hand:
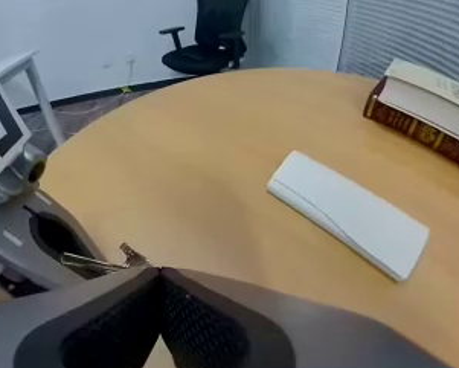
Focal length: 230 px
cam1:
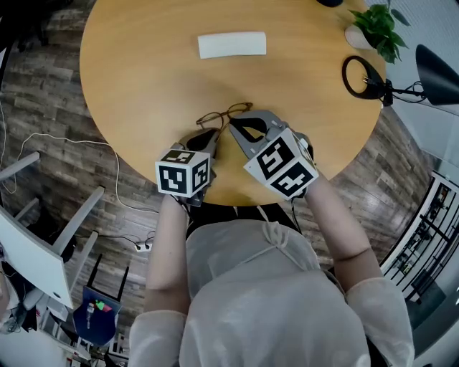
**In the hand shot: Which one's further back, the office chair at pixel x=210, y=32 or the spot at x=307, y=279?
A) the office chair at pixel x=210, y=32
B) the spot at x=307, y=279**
A

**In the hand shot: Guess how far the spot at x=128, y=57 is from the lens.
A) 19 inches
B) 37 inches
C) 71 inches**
C

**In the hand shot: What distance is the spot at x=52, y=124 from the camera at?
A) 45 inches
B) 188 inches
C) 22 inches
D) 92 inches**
A

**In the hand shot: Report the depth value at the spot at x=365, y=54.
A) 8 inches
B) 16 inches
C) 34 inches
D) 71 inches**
C

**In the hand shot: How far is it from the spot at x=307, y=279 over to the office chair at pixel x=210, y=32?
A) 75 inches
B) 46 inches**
A

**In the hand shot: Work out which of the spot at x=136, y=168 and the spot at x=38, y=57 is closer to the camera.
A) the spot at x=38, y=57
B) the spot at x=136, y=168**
B

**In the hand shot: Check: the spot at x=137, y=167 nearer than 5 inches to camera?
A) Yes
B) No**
B

